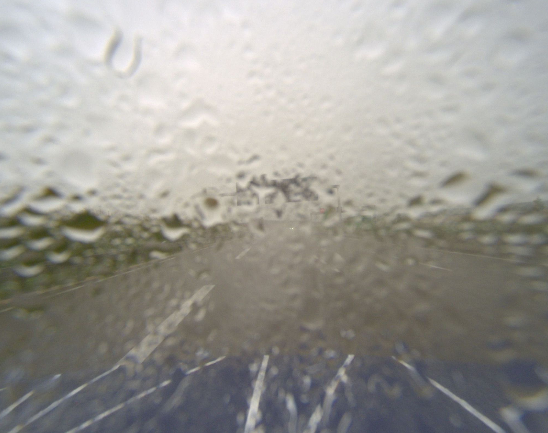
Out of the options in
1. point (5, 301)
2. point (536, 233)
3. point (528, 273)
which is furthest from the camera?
point (536, 233)

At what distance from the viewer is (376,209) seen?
7732 cm

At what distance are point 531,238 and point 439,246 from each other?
5.20m

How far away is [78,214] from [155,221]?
12055 millimetres

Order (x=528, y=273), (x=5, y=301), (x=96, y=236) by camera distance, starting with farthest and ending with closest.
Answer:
1. (x=96, y=236)
2. (x=528, y=273)
3. (x=5, y=301)

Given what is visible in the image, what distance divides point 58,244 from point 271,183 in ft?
109

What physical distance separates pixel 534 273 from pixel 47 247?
19.9m

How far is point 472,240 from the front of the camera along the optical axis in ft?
44.3

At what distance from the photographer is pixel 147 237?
2207 cm

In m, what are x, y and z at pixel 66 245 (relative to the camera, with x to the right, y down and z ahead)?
(-11.32, 1.57, 13.21)

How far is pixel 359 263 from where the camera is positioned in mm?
10819

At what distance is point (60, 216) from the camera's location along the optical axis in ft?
52.7

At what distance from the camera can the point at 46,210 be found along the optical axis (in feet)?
49.7

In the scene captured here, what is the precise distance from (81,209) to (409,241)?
83.2ft

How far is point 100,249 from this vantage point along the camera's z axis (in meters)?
15.0

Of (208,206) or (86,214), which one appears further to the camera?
(208,206)

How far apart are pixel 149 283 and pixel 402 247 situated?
16433 mm

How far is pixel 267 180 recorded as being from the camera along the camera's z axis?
133 feet

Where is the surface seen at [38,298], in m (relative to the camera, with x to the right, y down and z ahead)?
(-6.23, 2.15, 6.30)

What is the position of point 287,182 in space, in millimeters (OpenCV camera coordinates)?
(2181, -5814, 43525)

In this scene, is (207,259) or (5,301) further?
(207,259)

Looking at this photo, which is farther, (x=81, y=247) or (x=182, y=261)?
(x=81, y=247)

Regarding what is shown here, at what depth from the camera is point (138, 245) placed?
18.4 meters
